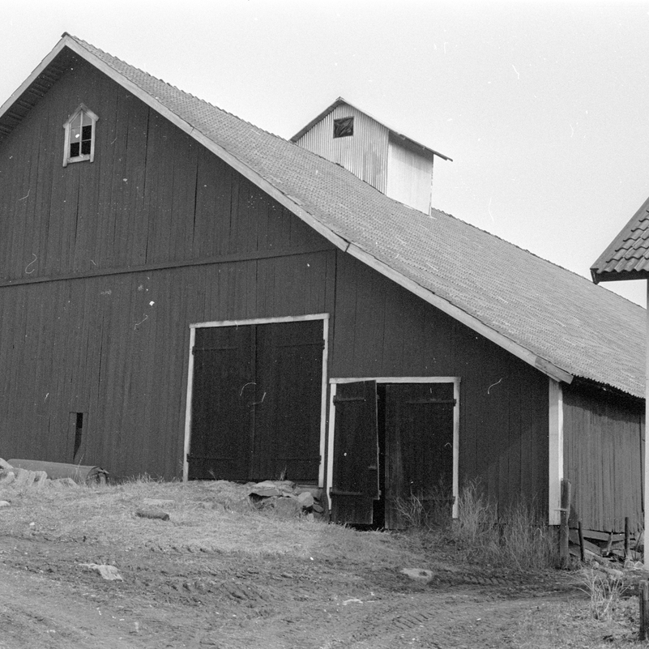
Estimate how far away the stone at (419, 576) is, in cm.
1188.3
